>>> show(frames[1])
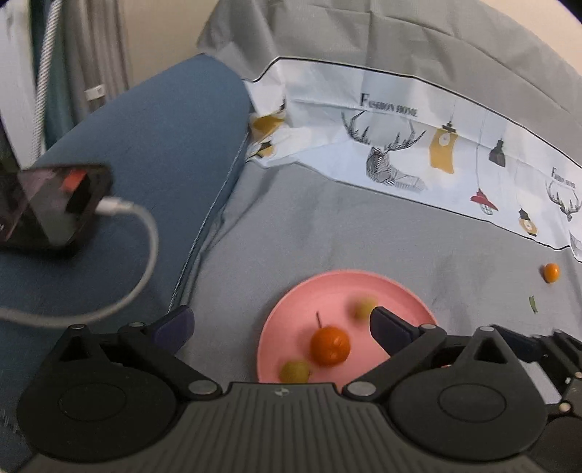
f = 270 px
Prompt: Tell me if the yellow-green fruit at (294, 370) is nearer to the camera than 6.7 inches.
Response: no

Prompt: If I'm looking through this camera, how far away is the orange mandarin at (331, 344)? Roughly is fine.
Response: Roughly 9 inches from the viewpoint.

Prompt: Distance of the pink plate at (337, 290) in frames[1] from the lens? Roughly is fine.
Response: It's about 11 inches away.

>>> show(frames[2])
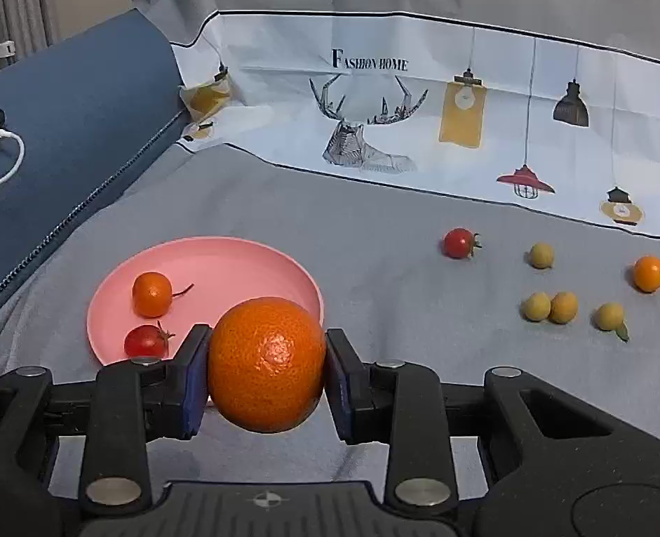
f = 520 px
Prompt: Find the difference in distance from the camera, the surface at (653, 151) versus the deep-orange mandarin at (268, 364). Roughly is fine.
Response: Roughly 22 inches farther from the camera.

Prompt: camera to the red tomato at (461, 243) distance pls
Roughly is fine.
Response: Looks like 21 inches.

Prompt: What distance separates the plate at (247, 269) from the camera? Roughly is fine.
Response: Roughly 20 inches.

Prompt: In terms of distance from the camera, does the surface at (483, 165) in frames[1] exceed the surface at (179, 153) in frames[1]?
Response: yes

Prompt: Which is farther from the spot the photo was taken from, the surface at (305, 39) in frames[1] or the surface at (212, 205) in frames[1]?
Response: My answer is the surface at (305, 39) in frames[1].

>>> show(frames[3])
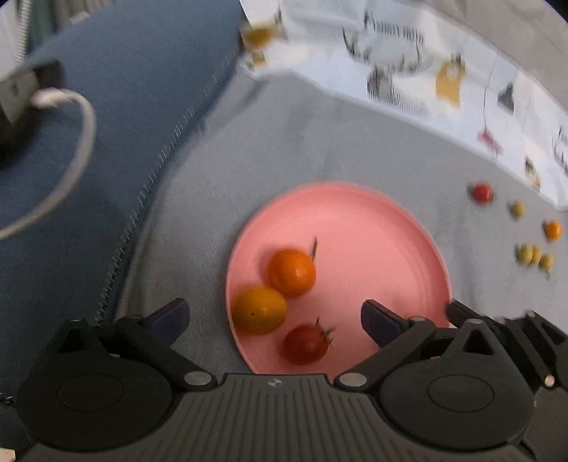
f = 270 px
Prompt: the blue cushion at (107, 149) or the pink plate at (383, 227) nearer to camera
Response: Looks like the blue cushion.

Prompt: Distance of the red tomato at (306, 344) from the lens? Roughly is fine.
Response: It's about 7 inches away.

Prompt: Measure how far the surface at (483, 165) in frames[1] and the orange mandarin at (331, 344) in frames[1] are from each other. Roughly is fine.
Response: It comes to 23 inches.

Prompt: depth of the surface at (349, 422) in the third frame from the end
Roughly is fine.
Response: The surface at (349, 422) in the third frame from the end sits about 2 inches away.

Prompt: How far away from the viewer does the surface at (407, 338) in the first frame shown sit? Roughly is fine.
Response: I'd estimate 4 inches.

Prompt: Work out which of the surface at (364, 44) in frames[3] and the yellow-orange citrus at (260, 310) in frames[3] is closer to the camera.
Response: The yellow-orange citrus at (260, 310) in frames[3] sits closer.

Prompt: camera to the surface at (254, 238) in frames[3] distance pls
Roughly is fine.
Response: Depth: 8 inches.

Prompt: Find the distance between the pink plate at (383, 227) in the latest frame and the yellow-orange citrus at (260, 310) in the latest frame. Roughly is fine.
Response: ~6 inches

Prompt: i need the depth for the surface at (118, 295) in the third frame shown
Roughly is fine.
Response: 7 inches.

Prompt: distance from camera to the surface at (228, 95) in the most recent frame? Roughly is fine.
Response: Approximately 13 inches.

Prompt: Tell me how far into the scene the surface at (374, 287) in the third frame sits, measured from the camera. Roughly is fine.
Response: Roughly 9 inches.

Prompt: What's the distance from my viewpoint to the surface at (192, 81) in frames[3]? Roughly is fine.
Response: 9 inches.

